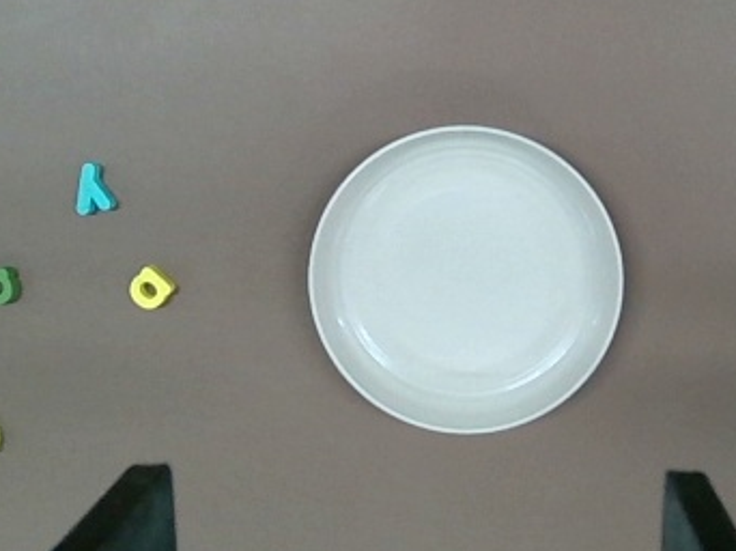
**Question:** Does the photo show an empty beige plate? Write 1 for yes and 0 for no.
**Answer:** 1

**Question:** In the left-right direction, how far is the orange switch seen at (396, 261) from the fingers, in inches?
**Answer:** Can't see any orange switch.

